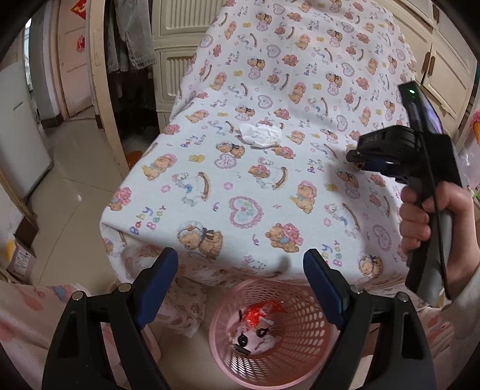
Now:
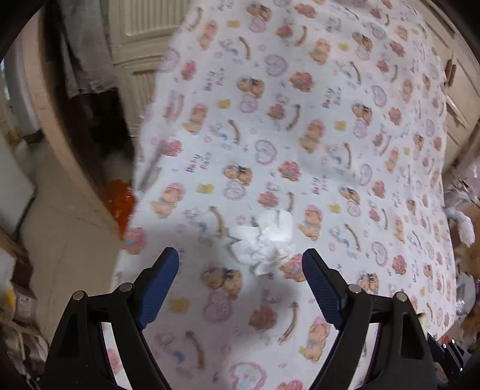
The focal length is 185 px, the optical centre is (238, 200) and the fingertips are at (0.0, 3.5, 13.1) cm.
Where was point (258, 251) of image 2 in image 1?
[256, 131]
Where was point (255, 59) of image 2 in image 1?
[259, 47]
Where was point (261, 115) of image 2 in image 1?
[262, 80]
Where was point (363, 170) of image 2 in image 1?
[339, 119]
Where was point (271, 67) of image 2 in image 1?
[270, 52]
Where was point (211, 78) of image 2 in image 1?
[230, 57]
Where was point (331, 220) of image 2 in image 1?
[312, 140]
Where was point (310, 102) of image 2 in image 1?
[295, 72]
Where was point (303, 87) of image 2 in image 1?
[291, 63]
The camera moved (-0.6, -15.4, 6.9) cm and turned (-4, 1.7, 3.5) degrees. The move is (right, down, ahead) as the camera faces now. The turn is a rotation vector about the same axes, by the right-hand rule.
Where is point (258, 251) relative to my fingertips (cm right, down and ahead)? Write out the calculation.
Match in image 1: (256, 131)
Lens distortion: small
Without the rotation = (256, 131) rotated by (4, -1.7, -3.5) degrees = (246, 115)
Parallax in y = 115 - 251 = -136 px
Pixels from centre = 115 - 200 = -85 px
Depth = (focal length * move down - pixels from centre * move ahead) / parallax = (185 * (-15.4) - (-85) * 6.9) / (-136) = (-2849 - (-586.5)) / (-136) = -2262.5 / (-136) = 16.6 cm
Right of the camera: about 1.8 cm
Down from the camera: about 4.8 cm
From the fingertips = (right, down, depth) - fingertips = (1.8, 4.8, 16.6) - (0.0, 3.5, 13.1) = (1.8, 1.3, 3.5) cm
Is that point where the fingertips would close? no
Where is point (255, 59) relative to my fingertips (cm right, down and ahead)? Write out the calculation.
Match in image 1: (259, 47)
Lens distortion: too large to triangulate
Depth: about 20.1 cm
Right of the camera: about 2.2 cm
Down from the camera: about -19.6 cm
From the fingertips = (right, down, depth) - fingertips = (2.2, -19.6, 20.1) - (0.0, 3.5, 13.1) = (2.2, -23.1, 7.0) cm
Is that point where the fingertips would close? no
